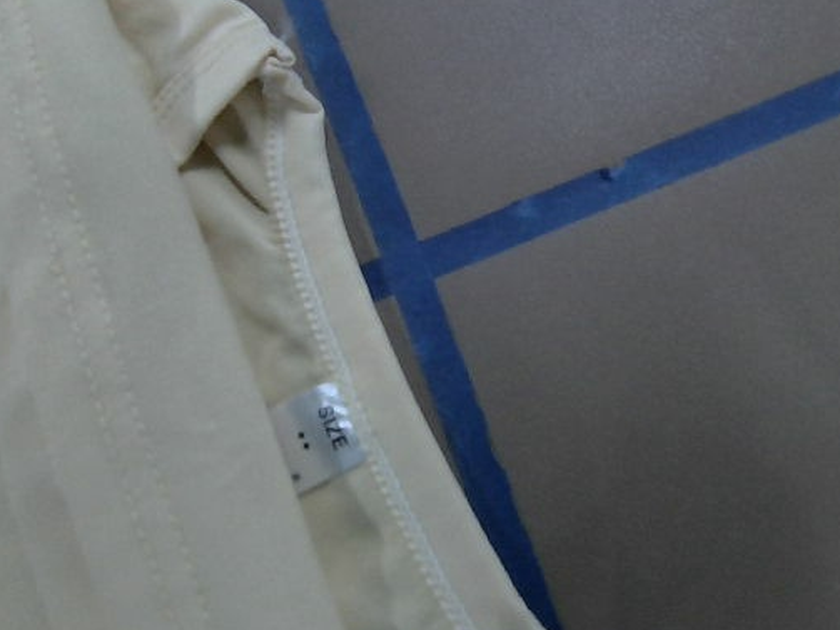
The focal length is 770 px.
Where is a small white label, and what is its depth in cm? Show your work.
Position in the image: (318, 436)
Endpoints: (303, 395), (333, 478)
Size in the image = sqrt((333 - 303)^2 + (478 - 395)^2) = 88 px
Physical size: about 2.0 cm
Depth = focal length * physical size / size in the image = 770 * 2.0 / 88 = 17.5 cm
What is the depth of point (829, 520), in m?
0.16
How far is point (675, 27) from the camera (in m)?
0.19
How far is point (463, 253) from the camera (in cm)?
18.5
